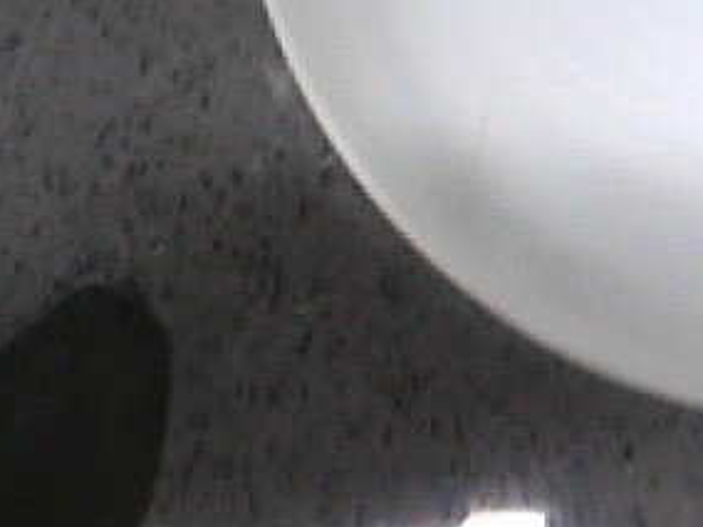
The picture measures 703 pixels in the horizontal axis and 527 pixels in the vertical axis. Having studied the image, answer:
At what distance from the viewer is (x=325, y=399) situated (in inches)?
8.16

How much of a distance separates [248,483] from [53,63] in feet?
0.25

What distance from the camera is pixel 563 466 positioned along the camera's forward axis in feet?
0.69

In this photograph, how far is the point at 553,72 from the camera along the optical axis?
0.689ft

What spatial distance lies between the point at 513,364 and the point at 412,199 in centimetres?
3.6

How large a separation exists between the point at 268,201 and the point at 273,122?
0.01 m

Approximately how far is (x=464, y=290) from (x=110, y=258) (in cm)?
5.9

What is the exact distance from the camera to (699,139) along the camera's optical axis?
213 mm

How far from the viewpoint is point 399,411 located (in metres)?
0.21

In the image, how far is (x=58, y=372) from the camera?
0.10 meters

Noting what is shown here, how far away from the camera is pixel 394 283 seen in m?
0.21

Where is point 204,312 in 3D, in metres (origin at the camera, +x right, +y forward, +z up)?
(-0.024, 0.206, -0.008)

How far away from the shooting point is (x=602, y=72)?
0.694 ft

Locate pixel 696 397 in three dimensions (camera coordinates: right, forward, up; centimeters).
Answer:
(5.7, 20.0, -2.2)

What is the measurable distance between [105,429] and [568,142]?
0.13 metres

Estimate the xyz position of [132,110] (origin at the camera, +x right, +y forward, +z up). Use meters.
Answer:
(-0.037, 0.207, 0.026)

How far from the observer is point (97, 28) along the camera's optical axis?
0.21m

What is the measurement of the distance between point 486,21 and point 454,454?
0.243 ft
